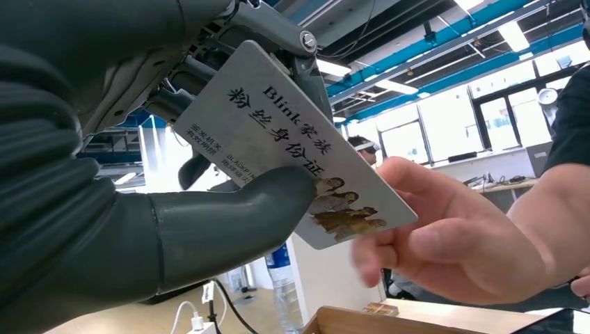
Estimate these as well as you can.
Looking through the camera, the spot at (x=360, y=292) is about 57 centimetres away.
